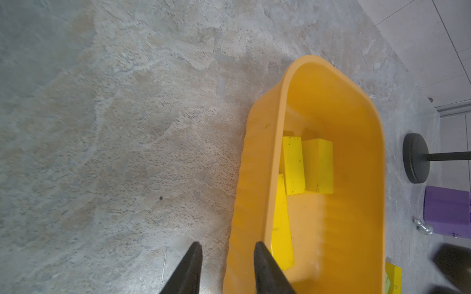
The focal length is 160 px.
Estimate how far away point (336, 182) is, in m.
0.227
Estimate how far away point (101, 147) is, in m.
0.118
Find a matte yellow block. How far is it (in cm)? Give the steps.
Pixel: (292, 165)
Endpoints: (289, 136), (294, 193)
Size in the image = sqrt((294 - 289)^2 + (193 - 136)^2) = 57 px
Actual size ≈ 6.1 cm
Distance from the camera = focal length * actual size / size in the image = 160 * 6.1 / 57 = 17.1 cm
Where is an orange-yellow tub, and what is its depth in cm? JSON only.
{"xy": [316, 104], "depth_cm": 20.6}
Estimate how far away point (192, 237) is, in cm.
14.2
